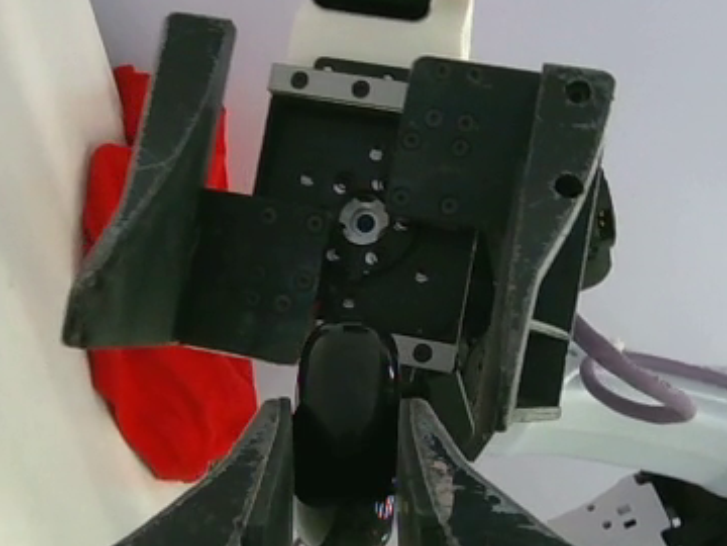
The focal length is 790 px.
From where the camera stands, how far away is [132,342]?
19.9cm

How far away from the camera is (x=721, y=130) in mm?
747

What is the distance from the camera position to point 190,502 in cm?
9.2

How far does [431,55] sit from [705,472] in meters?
0.296

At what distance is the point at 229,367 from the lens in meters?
0.565

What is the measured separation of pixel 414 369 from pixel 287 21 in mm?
523

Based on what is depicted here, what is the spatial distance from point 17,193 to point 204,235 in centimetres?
22.1

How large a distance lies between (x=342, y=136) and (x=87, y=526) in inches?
10.75

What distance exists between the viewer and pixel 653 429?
0.402 metres

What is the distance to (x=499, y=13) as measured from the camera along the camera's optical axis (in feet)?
2.298

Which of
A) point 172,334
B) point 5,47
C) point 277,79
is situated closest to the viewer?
point 172,334

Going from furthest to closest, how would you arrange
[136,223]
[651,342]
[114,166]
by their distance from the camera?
1. [651,342]
2. [114,166]
3. [136,223]

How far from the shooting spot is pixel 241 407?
0.564 m

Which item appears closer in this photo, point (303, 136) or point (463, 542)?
point (463, 542)

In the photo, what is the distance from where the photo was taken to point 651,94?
2.399ft

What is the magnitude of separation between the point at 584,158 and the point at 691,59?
585 mm

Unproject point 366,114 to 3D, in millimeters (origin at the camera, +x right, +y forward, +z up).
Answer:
(1, 254, 50)

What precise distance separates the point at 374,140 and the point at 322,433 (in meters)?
0.138

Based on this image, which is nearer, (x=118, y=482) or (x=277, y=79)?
(x=277, y=79)

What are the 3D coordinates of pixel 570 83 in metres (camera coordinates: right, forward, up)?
(0.058, 0.225, 0.053)

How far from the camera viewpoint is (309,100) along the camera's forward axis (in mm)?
252

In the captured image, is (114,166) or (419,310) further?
(114,166)

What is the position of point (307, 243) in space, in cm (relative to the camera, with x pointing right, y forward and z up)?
(-1.7, 23.9, 0.9)
